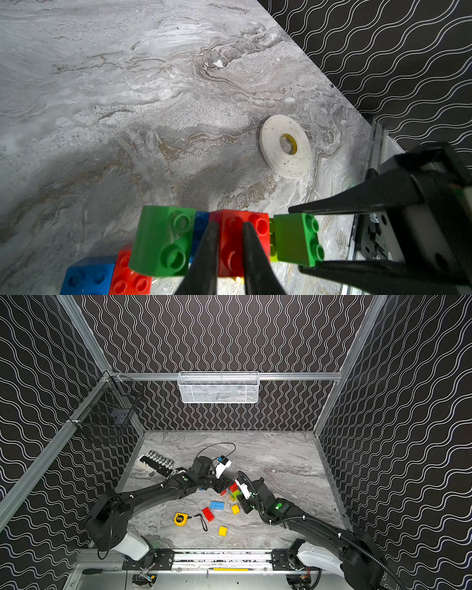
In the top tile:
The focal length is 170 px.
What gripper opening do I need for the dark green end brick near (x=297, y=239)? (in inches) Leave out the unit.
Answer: 1.2
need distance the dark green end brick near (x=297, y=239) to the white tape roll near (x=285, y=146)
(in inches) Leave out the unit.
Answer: 8.6
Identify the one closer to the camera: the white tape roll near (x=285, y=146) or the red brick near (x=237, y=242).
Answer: red brick
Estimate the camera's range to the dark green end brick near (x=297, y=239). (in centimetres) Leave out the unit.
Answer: 12.2
